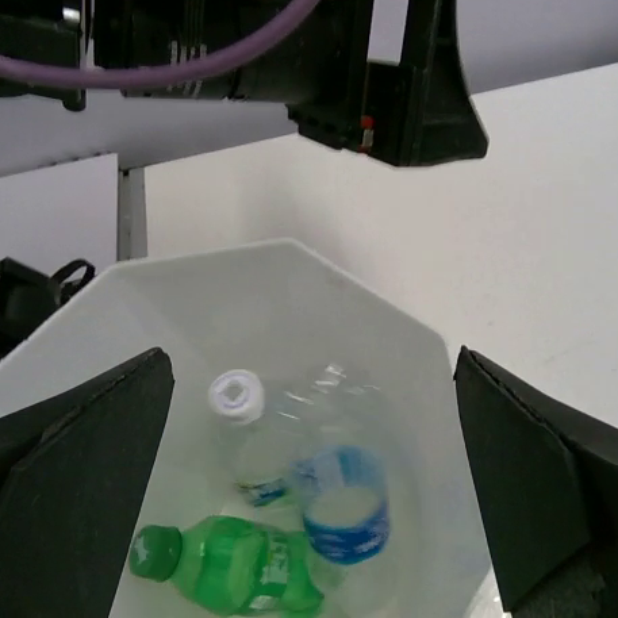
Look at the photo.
- In the left-right direction, how far is the green bottle located at <234, 565> from the fingers? In centimetres, please.
- 5.1 cm to the left
- Operator question: is the white-capped bottle located at <235, 417> on the right of the gripper? (yes/no)
- no
- What is the depth value of the white-capped bottle located at <235, 417>? In centimetres, please.
- 30.1 cm
